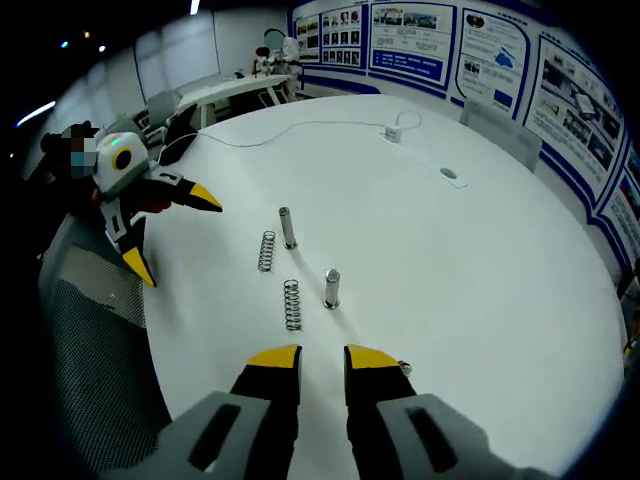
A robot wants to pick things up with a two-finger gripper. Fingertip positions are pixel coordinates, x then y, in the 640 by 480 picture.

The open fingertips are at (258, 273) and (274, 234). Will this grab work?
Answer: No

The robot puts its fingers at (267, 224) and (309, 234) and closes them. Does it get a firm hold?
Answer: Yes

